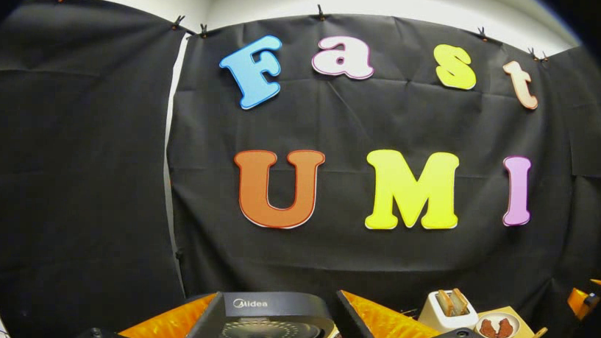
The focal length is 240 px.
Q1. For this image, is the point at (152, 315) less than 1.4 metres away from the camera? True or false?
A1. true

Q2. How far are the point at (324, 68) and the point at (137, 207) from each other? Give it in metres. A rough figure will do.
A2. about 0.85 metres

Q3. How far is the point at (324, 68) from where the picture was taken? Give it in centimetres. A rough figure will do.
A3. about 79 centimetres

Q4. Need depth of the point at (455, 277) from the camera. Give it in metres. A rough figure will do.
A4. about 0.61 metres

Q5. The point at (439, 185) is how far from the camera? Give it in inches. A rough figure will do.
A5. about 27 inches

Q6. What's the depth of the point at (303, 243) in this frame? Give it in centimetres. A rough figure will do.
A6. about 73 centimetres

